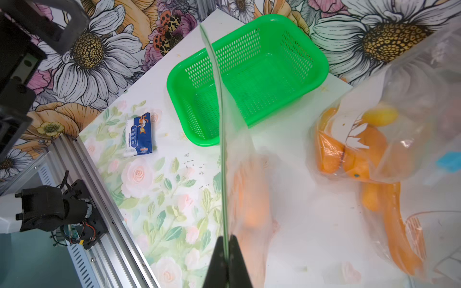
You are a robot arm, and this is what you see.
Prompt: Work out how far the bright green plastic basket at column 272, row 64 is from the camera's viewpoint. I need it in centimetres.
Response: 50.0 centimetres

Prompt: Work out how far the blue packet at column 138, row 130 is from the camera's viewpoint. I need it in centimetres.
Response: 48.4 centimetres

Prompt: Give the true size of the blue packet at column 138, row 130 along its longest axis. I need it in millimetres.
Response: 107 millimetres

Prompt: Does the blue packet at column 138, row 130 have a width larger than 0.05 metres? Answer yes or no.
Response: Yes

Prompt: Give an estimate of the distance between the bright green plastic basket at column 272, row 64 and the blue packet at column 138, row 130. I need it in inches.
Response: 17.8 inches

